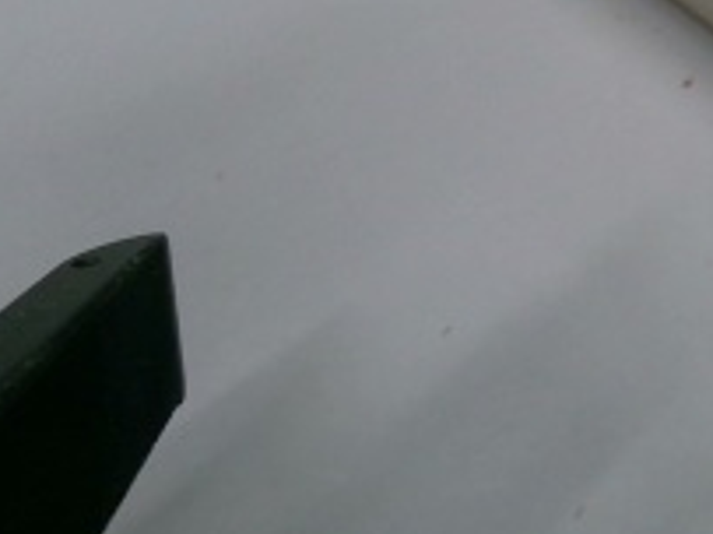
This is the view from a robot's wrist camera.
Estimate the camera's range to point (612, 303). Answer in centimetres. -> It's roughly 13.2 centimetres from the lens.
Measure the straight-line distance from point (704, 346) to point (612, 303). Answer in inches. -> 0.7 inches or so.
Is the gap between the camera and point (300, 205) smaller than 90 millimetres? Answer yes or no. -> No
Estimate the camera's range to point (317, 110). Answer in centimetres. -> Roughly 15.1 centimetres from the viewpoint.
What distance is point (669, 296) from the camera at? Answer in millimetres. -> About 132 millimetres.
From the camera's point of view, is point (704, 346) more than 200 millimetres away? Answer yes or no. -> No
